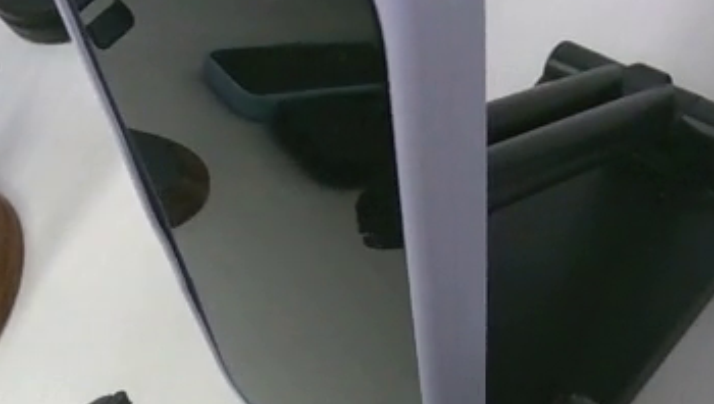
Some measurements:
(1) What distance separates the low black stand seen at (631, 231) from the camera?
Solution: 21.0 cm from the camera.
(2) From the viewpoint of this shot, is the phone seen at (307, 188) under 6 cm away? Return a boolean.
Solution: false
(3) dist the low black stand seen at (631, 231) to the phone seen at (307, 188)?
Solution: It's about 12.4 cm.
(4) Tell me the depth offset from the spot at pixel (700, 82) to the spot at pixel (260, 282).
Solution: Close to -8.5 cm.
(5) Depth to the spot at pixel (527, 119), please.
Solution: That's 17.6 cm.
